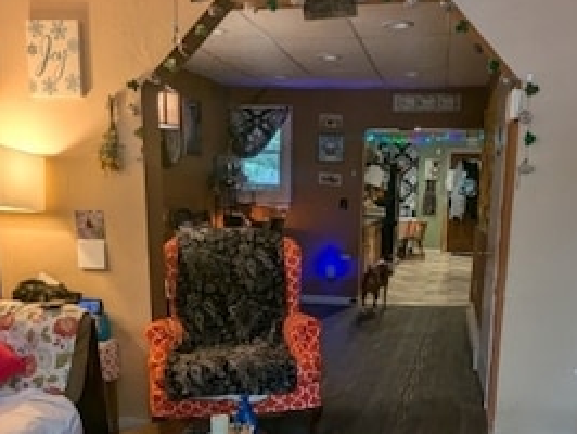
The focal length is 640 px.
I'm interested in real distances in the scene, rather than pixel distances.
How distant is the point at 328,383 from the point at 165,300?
4.51 ft

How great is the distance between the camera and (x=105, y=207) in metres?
3.57

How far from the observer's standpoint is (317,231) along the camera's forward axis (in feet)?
25.0

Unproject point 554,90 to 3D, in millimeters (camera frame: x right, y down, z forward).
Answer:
(1238, -569, 3013)

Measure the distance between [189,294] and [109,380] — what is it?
0.64m

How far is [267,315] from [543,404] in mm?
1581

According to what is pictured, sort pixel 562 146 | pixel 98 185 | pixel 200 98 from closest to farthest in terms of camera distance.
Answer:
pixel 562 146 < pixel 98 185 < pixel 200 98

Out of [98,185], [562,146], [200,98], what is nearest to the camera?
[562,146]

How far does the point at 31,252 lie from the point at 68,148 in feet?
1.99

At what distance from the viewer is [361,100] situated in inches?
291

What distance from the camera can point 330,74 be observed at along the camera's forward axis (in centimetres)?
661

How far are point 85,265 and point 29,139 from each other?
2.35ft

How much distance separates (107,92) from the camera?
3.55m

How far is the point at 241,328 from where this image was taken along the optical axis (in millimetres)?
3613

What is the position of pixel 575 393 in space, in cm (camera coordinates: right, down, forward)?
(146, 89, 302)

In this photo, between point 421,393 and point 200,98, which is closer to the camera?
point 421,393

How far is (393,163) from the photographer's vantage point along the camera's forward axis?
383 inches

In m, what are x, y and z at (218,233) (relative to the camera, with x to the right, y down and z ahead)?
(-0.40, 0.12, 3.83)

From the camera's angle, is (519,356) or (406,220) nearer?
(519,356)

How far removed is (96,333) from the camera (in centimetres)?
303

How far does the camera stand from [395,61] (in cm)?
574

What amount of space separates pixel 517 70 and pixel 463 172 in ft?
34.7

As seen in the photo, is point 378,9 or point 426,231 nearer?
point 378,9
